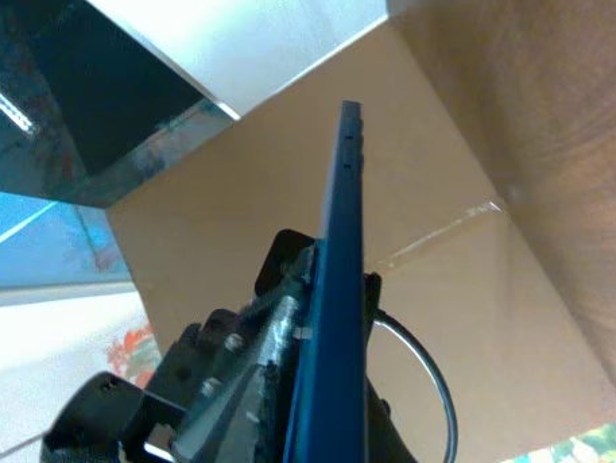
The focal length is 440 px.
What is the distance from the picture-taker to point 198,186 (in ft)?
3.122

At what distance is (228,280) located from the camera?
92.3cm

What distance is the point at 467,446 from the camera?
77.7 cm

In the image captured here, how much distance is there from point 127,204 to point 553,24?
89.9 centimetres

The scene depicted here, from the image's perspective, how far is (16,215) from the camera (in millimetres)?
1015

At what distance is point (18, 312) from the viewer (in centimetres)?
129.4

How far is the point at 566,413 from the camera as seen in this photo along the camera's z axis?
2.418 feet

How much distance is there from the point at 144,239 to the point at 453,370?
70.2 centimetres

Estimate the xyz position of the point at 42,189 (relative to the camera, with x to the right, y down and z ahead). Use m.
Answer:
(-0.620, -0.098, 0.996)

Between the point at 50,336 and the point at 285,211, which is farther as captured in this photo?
the point at 50,336

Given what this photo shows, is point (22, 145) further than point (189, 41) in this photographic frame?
Yes

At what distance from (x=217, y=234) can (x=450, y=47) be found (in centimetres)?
57.1

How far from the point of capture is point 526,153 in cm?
55.9

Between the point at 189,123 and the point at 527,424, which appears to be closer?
the point at 527,424

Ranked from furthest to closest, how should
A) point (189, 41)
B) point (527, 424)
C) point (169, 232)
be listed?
point (169, 232) > point (527, 424) > point (189, 41)

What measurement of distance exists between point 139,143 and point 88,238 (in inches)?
14.69

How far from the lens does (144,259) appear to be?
98.6 cm

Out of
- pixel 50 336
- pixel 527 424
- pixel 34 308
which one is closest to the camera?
pixel 527 424

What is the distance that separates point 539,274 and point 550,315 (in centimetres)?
7.0

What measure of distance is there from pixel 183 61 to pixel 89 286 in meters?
1.092

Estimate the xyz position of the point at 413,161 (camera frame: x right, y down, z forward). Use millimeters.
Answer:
(196, -132, 826)

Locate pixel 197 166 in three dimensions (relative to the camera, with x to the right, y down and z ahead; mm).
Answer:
(-243, -142, 954)

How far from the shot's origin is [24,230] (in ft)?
3.396
